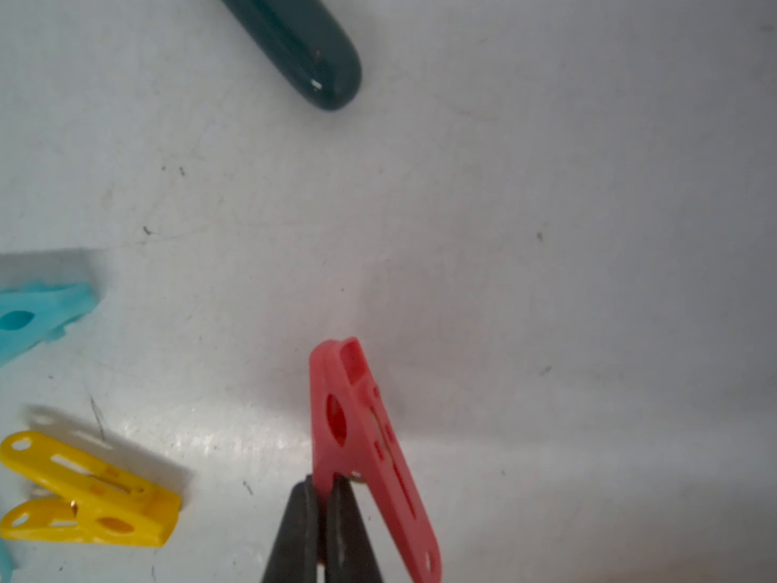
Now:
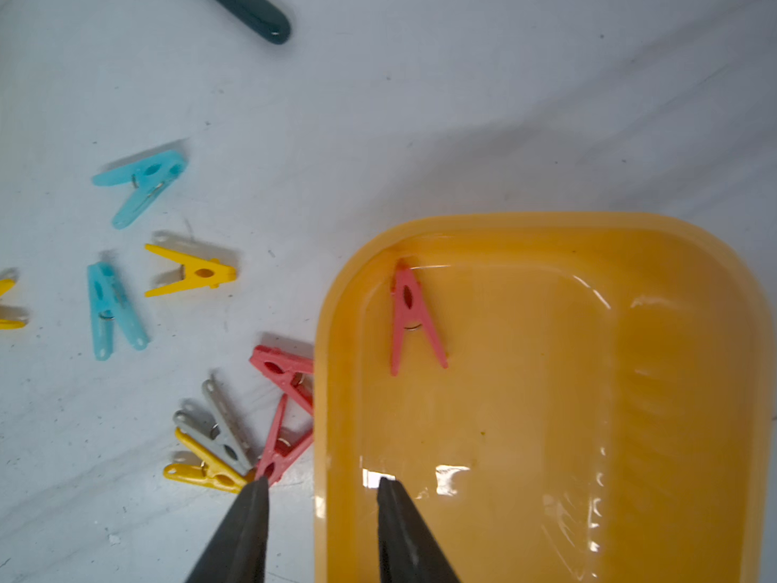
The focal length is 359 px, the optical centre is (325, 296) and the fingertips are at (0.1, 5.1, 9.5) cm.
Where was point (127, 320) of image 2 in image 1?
out of view
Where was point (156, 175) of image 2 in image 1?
[22, 332]
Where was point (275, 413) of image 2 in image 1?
out of view
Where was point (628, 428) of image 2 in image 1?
out of view
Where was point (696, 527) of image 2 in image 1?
out of view
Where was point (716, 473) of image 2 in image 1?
out of view
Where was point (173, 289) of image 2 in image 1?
[54, 535]
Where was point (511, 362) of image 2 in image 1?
out of view
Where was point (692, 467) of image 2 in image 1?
out of view
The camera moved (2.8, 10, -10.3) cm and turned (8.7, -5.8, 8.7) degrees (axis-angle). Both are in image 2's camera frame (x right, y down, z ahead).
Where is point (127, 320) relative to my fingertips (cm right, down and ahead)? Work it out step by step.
In image 1: out of view, so can't triangulate
Estimated depth ≈ 21.6 cm
Right of the camera ≈ -12.0 cm
Down from the camera ≈ 1.3 cm
Offset = (right, down, depth) - fingertips = (-12.0, 1.3, 21.6) - (0.1, 5.1, 9.5) = (-12.1, -3.8, 12.1) cm
Is that point where the fingertips would close? no
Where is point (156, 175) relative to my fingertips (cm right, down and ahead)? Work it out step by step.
In image 1: (22, 332)
Lens distortion: small
Corrected for the turn = (22, 332) rotated by (-8.7, 5.8, -8.7) degrees = (83, 425)
Shift in y = 425 - 175 = 250 px
Pixels from centre = 425 - 296 = 129 px
Depth = (focal length × move down - pixels from centre × move ahead) / shift = (359 × 10 - 129 × (-10.3)) / 250 = (3590 - (-1328.7)) / 250 = 4918.7 / 250 = 19.7 cm
Right of the camera ≈ -9.3 cm
Down from the camera ≈ -6.2 cm
Offset = (right, down, depth) - fingertips = (-9.3, -6.2, 19.7) - (0.1, 5.1, 9.5) = (-9.4, -11.3, 10.2) cm
Is that point where the fingertips would close? no
